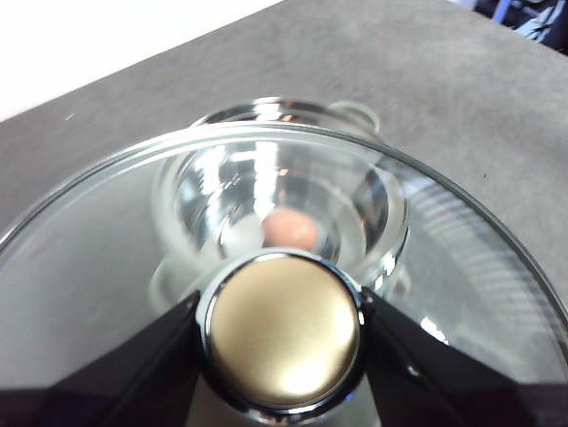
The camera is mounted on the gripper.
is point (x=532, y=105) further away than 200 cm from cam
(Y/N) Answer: N
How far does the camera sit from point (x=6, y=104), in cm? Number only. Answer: 63.7
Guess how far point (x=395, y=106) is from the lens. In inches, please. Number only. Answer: 27.5
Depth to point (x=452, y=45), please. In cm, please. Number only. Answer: 80.5
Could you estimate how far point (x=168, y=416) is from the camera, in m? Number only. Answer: 0.096
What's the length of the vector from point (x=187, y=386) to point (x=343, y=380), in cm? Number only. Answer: 3.8
